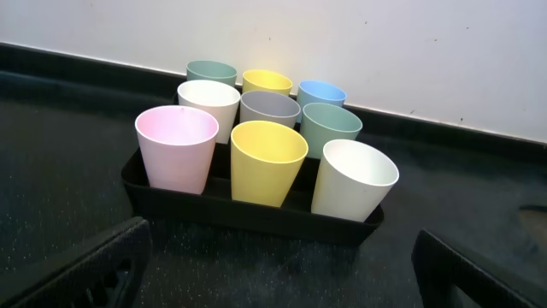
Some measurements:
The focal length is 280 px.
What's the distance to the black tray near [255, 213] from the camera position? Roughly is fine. 11 in
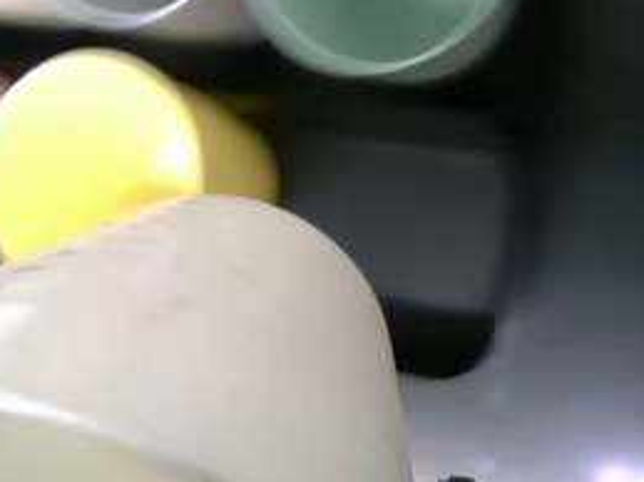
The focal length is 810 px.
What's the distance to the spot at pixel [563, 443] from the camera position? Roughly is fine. 12 in
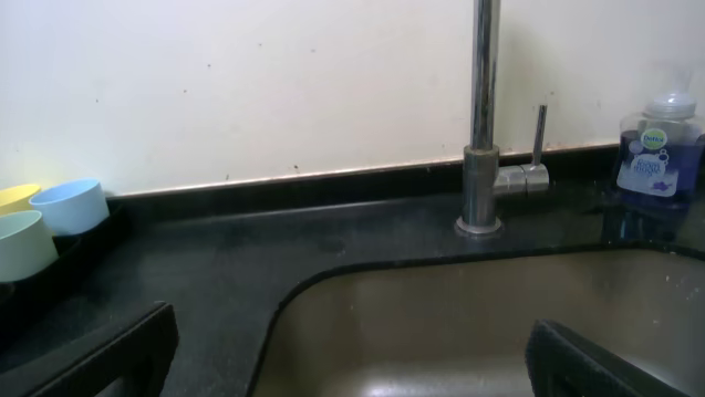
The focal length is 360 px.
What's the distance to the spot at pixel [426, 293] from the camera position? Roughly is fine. 15 in
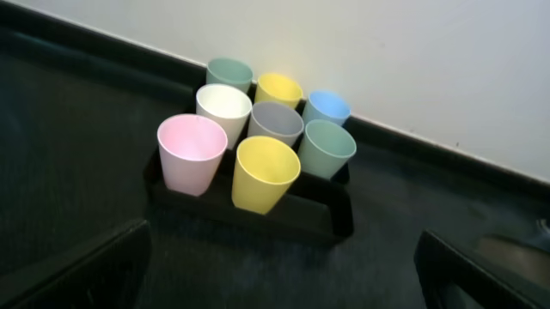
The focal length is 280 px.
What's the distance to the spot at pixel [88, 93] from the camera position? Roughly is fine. 17 in
